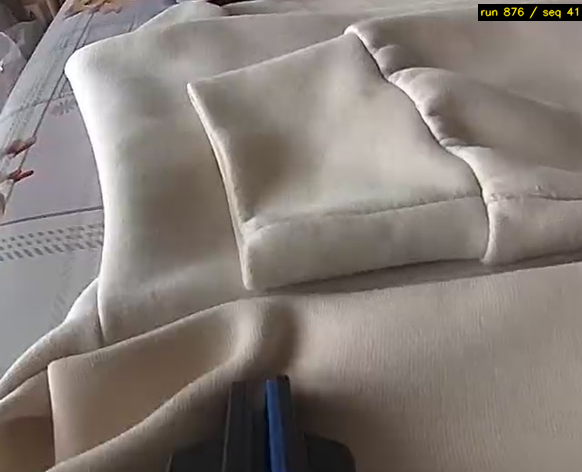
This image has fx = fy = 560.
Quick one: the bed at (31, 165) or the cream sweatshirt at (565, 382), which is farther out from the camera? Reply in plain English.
Of the cream sweatshirt at (565, 382) and the bed at (31, 165), the one with the larger depth is the bed.
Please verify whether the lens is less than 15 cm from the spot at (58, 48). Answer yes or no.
no
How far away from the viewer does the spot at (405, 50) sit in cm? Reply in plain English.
The spot at (405, 50) is at a depth of 20.5 cm.
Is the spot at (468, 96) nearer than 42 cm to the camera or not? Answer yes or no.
yes
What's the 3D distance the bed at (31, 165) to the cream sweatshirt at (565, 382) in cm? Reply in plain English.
Measured point to point, the bed at (31, 165) and the cream sweatshirt at (565, 382) are 22.6 cm apart.
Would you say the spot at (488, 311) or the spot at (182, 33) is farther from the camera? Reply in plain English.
Ranking the spot at (488, 311) and the spot at (182, 33) by depth, the farther comes out as the spot at (182, 33).
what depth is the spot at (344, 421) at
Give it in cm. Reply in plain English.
From the lens, the spot at (344, 421) is about 11.9 cm away.
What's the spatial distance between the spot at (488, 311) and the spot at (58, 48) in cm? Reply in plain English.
Measured in 3D, the distance from the spot at (488, 311) to the spot at (58, 48) is 32.1 cm.
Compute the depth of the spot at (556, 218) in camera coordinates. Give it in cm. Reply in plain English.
The spot at (556, 218) appears at a camera distance of 13.2 cm.
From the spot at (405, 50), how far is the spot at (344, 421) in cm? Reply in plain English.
The straight-line distance between the spot at (405, 50) and the spot at (344, 421) is 14.6 cm.
